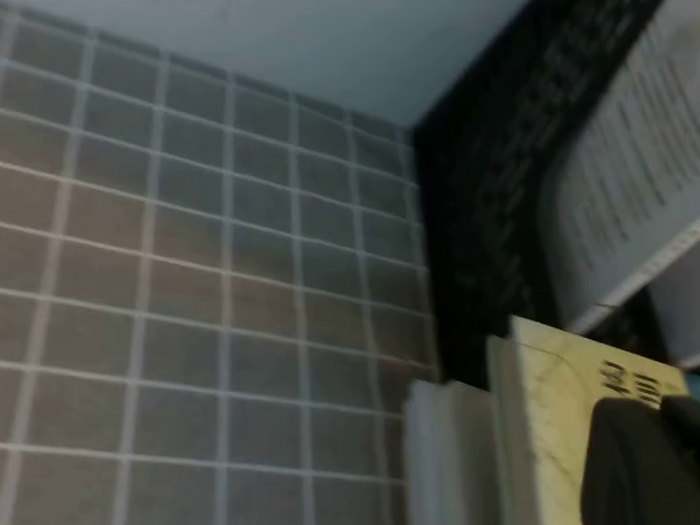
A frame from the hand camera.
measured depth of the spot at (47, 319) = 17 inches
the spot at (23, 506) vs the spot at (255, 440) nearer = the spot at (23, 506)
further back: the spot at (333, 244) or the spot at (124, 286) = the spot at (333, 244)
